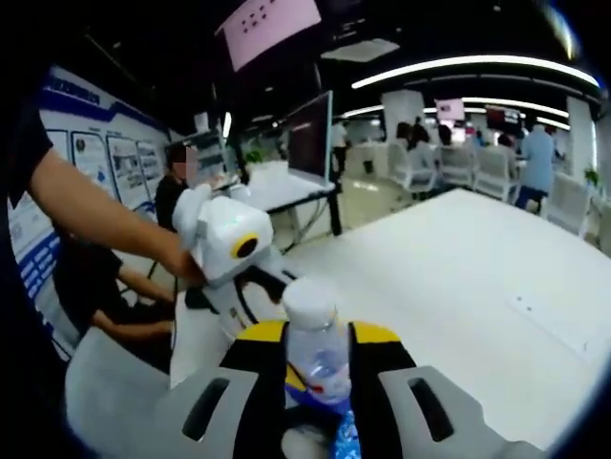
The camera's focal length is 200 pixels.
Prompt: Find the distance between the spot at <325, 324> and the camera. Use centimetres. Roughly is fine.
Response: 11 cm or so.

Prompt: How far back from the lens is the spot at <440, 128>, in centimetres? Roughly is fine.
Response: The camera is 191 cm from the spot at <440, 128>.

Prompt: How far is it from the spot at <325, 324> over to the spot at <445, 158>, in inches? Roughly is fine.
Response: Roughly 110 in in a straight line.

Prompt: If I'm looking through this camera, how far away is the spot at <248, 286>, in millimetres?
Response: It's 429 mm away.

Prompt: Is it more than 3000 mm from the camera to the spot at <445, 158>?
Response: no

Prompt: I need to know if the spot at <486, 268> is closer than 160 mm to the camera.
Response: no

